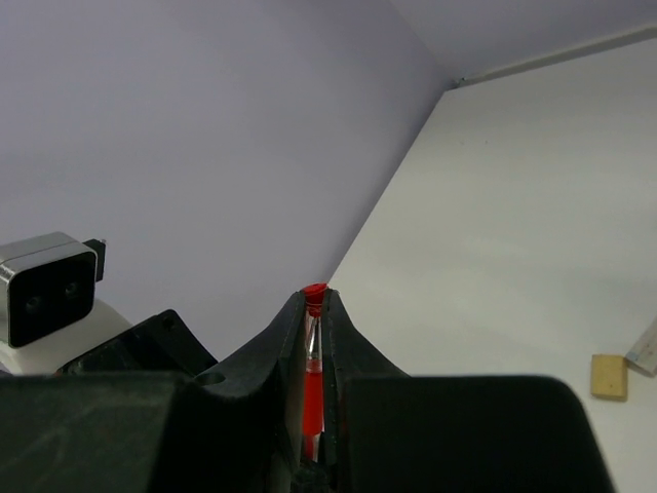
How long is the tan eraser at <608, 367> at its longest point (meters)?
0.033

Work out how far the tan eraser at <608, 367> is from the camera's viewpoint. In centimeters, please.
31.4

